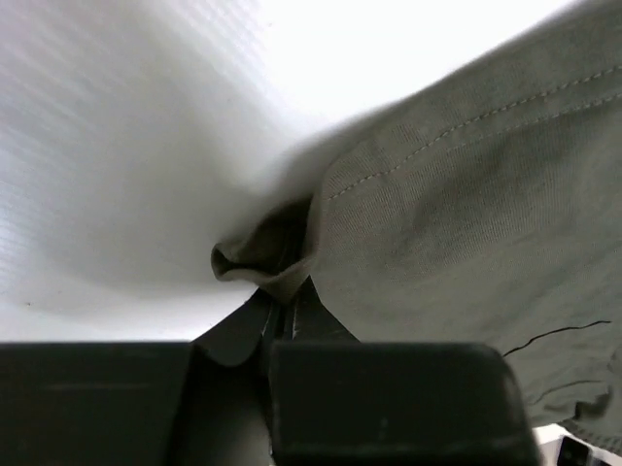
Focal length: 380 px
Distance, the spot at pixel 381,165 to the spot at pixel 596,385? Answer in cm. 33.1cm.
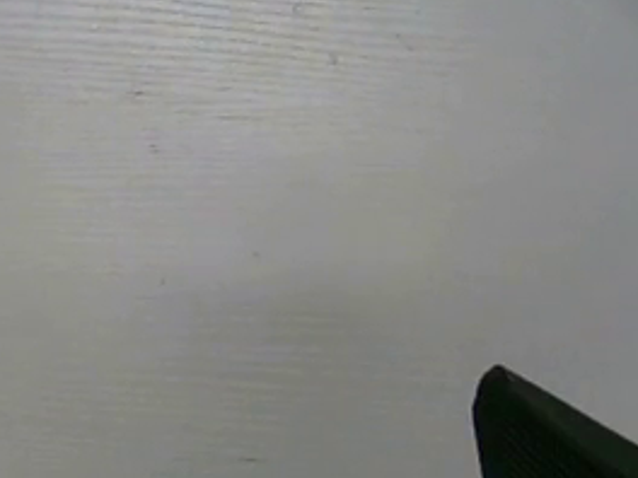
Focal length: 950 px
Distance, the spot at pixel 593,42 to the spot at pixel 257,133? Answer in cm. 13.1cm.
